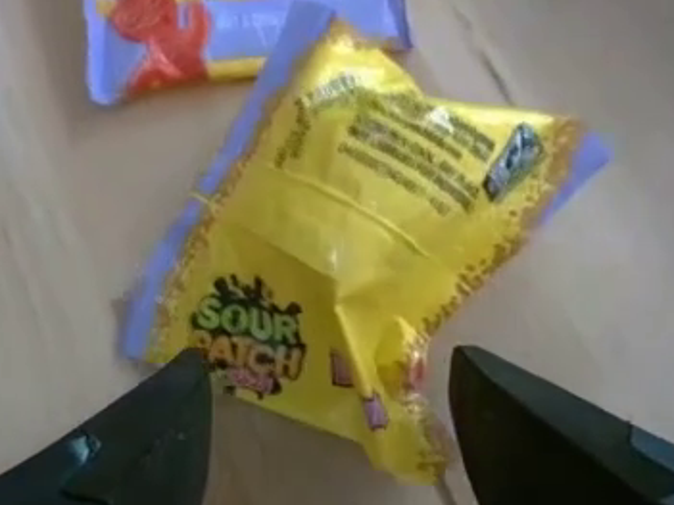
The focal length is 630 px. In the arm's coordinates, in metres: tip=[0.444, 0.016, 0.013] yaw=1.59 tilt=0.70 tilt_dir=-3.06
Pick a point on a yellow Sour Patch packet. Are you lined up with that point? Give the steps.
Yellow Sour Patch packet: pixel (350, 242)
Where the gripper would land if lowered straight down: (348, 381)
Error right in the picture ≈ 0.000 m
Error up in the picture ≈ 0.020 m
Picture right, in the arm's axes = (cos(yaw), sin(yaw)) = (cos(1.59), sin(1.59)) = (-0.019, 1.000)
Picture up, in the arm's axes = (-sin(yaw), cos(yaw)) = (-1.000, -0.019)
Move = error right × picture right + error up × picture up = 0.000 × (-0.019, 1.000) + 0.020 × (-1.000, -0.019) = (-0.020, 0.000) m
Target = tip + move = (0.444, 0.016) + (-0.020, 0.000) = (0.424, 0.016) m
Length of the move = √((-0.020)² + 0.000²) = 0.02000 m
Lined up (within 0.02 m)? 0.02000 ≥ 0.02, so no
